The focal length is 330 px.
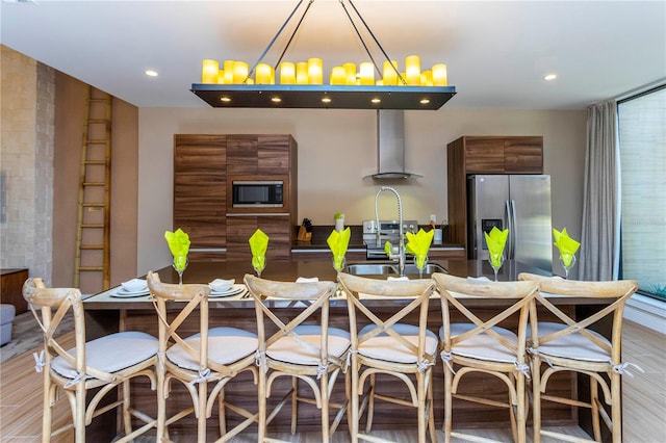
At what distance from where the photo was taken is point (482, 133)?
4602 millimetres

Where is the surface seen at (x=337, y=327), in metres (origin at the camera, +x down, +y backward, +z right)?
(0.63, -1.96, 0.03)

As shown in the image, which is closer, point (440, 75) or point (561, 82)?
point (440, 75)

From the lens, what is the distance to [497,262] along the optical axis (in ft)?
6.63

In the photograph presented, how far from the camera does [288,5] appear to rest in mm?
2240

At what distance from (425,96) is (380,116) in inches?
85.7

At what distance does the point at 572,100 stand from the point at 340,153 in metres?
3.02

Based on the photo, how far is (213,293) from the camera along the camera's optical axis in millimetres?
1728

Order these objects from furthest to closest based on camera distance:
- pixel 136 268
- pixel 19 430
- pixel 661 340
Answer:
1. pixel 136 268
2. pixel 661 340
3. pixel 19 430

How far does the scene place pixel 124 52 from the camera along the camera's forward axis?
288cm

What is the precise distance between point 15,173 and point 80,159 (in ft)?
2.36

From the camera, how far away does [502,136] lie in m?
4.00

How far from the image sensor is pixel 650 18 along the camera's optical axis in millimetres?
2357

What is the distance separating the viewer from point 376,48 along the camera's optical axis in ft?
9.18

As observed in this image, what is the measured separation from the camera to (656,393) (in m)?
2.37

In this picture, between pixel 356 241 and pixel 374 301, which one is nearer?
pixel 374 301

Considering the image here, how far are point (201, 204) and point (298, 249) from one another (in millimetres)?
1258

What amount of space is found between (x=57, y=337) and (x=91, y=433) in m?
2.12

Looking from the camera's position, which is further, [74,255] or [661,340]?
[74,255]

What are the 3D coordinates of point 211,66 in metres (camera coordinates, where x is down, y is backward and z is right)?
(-1.05, -2.24, -0.82)

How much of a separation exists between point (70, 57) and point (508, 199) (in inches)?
184

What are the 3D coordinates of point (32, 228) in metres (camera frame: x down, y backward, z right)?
(0.09, -4.25, -3.85)

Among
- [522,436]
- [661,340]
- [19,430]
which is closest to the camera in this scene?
[522,436]
